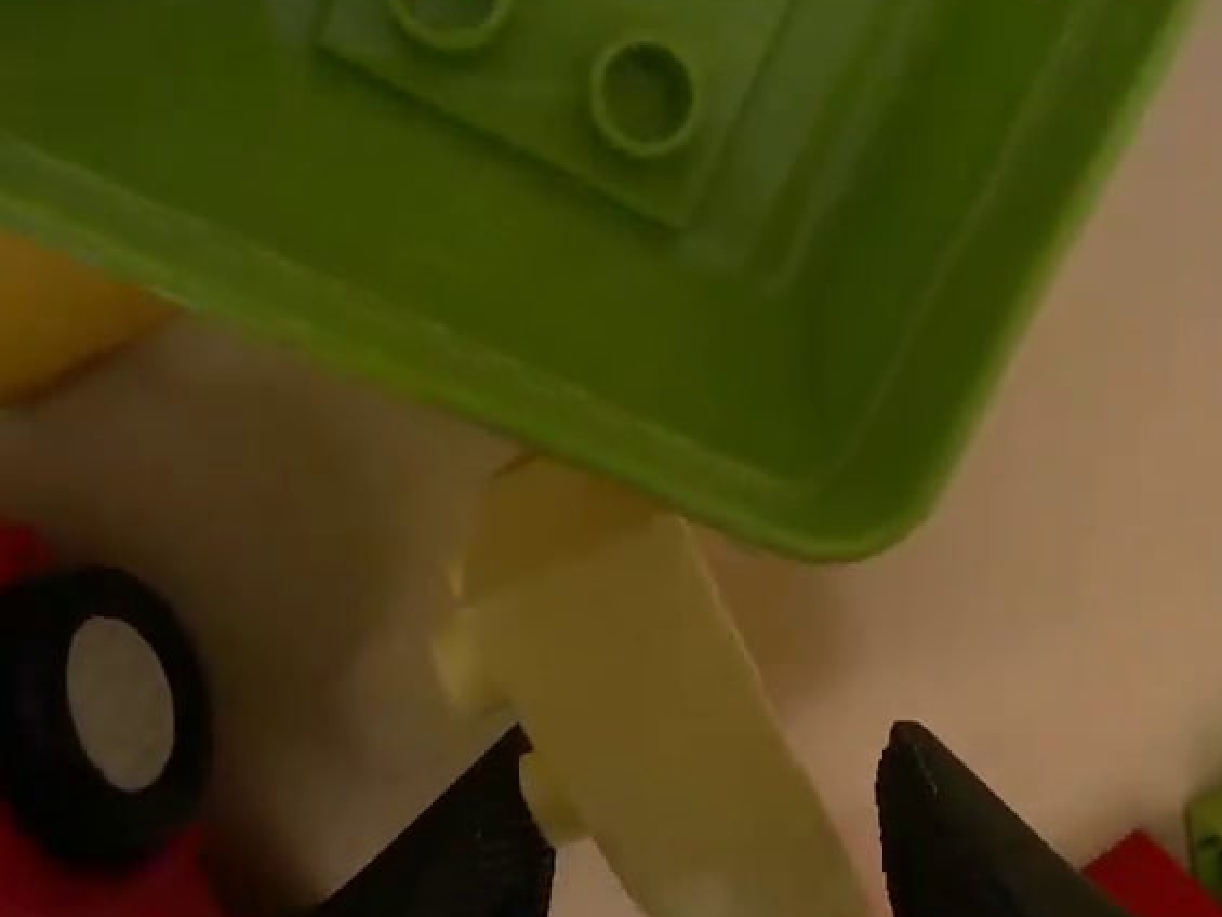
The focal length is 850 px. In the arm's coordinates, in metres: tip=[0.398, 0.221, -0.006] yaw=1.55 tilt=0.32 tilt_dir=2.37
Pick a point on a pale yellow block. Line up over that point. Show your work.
Pale yellow block: at (647, 716)
Where the gripper would land: (715, 770)
Error right in the picture: about -0.010 m
Error up in the picture: about 0.020 m
Picture right, in the arm's axes = (cos(yaw), sin(yaw)) = (cos(1.55), sin(1.55)) = (0.021, 1.000)
Picture up, in the arm's axes = (-sin(yaw), cos(yaw)) = (-1.000, 0.021)
Move = error right * picture right + error up * picture up = -0.010 * (0.021, 1.000) + 0.020 * (-1.000, 0.021) = (-0.020, -0.010) m
New position = tip + move = (0.398, 0.221) + (-0.020, -0.010) = (0.378, 0.211) m
Distance to move = sqrt((-0.020)^2 + (-0.010)^2) = 0.022 m
Lined up already (within 0.02 m)? 0.022 >= 0.02, so no
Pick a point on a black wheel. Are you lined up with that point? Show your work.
Black wheel: at (117, 708)
Where the gripper would land: (715, 770)
Error right in the picture: about -0.057 m
Error up in the picture: about 0.015 m
Picture right, in the arm's axes = (cos(yaw), sin(yaw)) = (cos(1.55), sin(1.55)) = (0.021, 1.000)
Picture up, in the arm's axes = (-sin(yaw), cos(yaw)) = (-1.000, 0.021)
Move = error right * picture right + error up * picture up = -0.057 * (0.021, 1.000) + 0.015 * (-1.000, 0.021) = (-0.016, -0.057) m
New position = tip + move = (0.398, 0.221) + (-0.016, -0.057) = (0.382, 0.164) m
Distance to move = sqrt((-0.016)^2 + (-0.057)^2) = 0.059 m
Lined up (within 0.02 m)? 0.059 >= 0.02, so no
